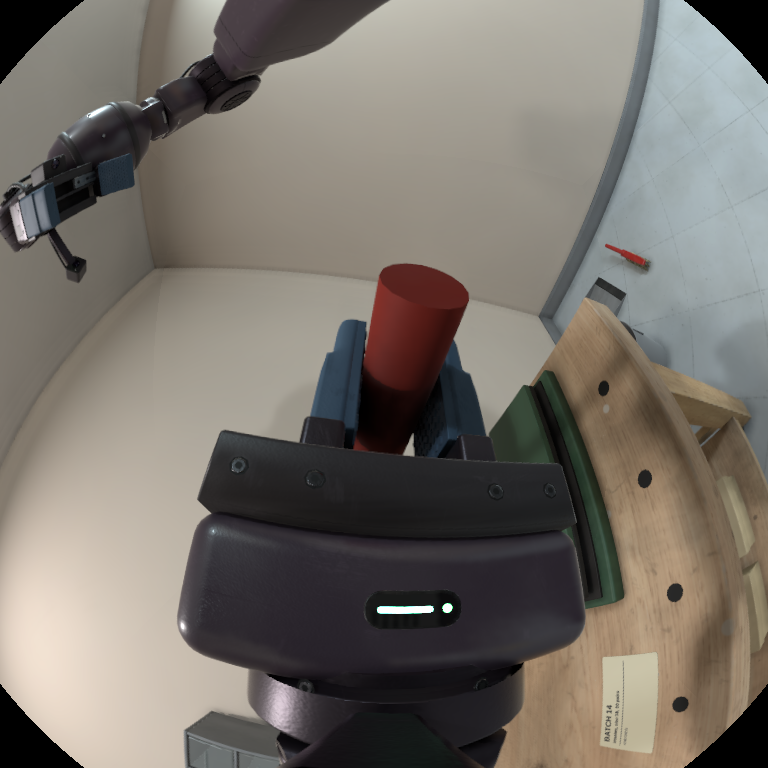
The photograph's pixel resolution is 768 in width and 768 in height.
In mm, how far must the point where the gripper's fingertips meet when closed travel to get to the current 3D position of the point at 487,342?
1301

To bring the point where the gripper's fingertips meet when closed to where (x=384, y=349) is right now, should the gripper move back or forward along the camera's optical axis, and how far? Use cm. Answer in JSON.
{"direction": "back", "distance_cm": 4.8}

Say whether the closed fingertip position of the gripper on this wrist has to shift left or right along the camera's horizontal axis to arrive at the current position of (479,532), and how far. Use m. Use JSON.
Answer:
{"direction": "right", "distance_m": 0.018}

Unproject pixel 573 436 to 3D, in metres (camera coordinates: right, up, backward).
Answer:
(0.229, -0.064, -0.301)

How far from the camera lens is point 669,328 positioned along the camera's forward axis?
2.482ft

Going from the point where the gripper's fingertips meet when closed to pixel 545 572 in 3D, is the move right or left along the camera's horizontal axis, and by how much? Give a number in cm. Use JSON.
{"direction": "right", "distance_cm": 3.4}

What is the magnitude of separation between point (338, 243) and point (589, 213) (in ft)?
4.493

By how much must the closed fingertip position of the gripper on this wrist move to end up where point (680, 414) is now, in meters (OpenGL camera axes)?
(0.296, -0.042, -0.056)

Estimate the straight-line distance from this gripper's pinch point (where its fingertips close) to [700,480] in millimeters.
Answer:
278

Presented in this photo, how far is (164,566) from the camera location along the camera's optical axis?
19.09 inches

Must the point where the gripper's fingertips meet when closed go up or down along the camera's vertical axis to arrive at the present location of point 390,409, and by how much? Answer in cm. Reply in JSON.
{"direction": "down", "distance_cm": 1.9}

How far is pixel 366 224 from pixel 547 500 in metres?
1.490

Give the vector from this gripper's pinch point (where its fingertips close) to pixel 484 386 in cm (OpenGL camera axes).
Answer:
(39.2, -2.1, -97.8)

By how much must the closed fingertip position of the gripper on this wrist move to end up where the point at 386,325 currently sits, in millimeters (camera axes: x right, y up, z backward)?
(-3, 5, 53)

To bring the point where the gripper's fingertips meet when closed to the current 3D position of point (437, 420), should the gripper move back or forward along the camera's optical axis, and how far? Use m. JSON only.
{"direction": "back", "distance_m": 0.037}

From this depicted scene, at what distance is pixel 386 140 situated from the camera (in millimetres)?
989

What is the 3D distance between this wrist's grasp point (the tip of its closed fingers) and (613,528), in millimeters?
304

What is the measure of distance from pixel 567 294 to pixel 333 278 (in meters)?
1.378

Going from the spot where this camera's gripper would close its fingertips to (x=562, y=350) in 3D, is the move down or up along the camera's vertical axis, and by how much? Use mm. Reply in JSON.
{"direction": "up", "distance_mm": 37}

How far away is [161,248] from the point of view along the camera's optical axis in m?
1.308
